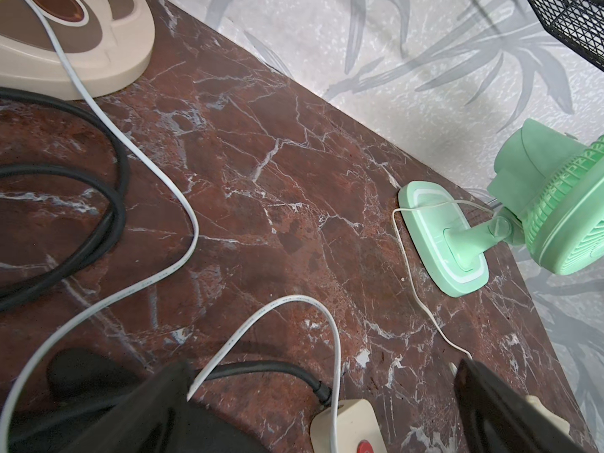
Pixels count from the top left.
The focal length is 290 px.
Tell me the along-axis distance from the gripper's tips to the red button. (Unit: m) A rough figure will do. Number only.
0.05

Quick check: fingertips to the green fan, along the approach axis, how far? (Unit: m) A rough figure will do. Number only.
0.20

I'm trying to aim at the red button — tell me the sideways and up/down shift. (Unit: m) A rough figure will do. Number only. Positive means left and down.
(-0.03, +0.15)

On which side, left or right, of the fingers is the green fan?
right

